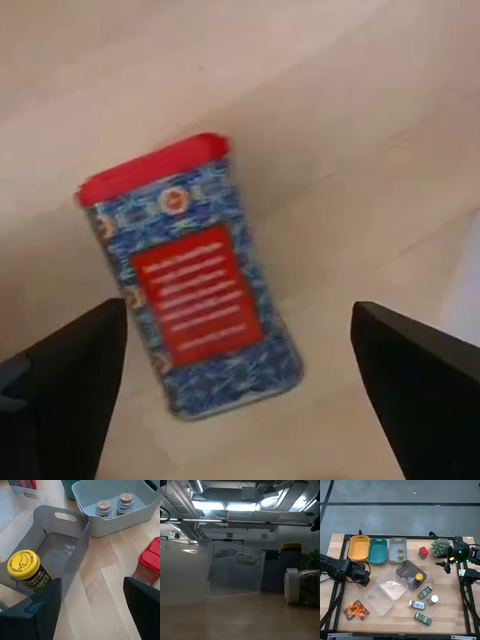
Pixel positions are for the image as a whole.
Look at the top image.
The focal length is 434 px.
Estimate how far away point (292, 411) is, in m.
0.201
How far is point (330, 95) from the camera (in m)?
0.168
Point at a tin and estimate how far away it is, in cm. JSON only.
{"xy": [192, 300], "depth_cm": 14.2}
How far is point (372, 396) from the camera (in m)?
0.096
